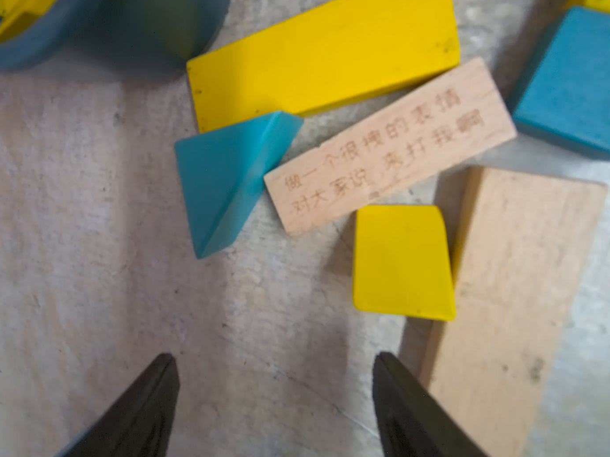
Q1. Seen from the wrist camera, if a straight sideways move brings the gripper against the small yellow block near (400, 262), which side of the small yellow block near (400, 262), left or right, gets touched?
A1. left

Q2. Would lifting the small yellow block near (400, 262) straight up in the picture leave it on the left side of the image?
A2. no

